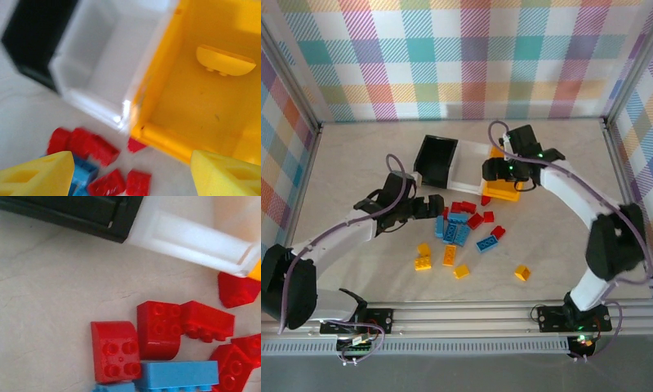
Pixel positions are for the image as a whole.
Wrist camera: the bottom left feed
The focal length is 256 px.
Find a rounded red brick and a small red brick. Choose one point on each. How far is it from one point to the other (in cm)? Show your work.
Rounded red brick: at (113, 350), depth ≈ 18.6 cm
Small red brick: at (238, 289), depth ≈ 24.0 cm
Gap across the image ≈ 13.0 cm
Depth gap = 24.0 − 18.6 = 5.4 cm
Straight-line distance = √(gap across the image² + depth gap²) = √(13.0² + 5.4²) = 14.1 cm
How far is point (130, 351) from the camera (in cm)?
18.8
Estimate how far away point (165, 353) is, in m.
0.213
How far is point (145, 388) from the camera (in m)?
0.197
